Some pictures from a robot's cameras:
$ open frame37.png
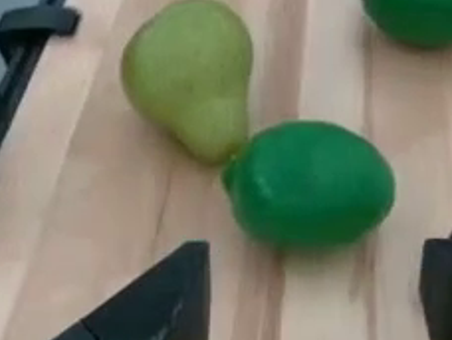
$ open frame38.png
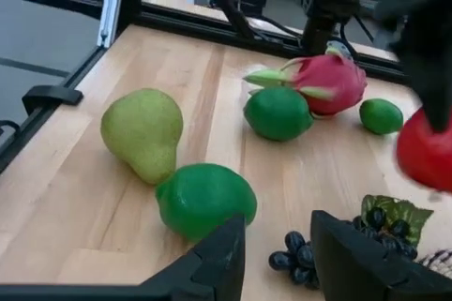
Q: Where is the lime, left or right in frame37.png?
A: Right
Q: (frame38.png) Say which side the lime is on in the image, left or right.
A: Right
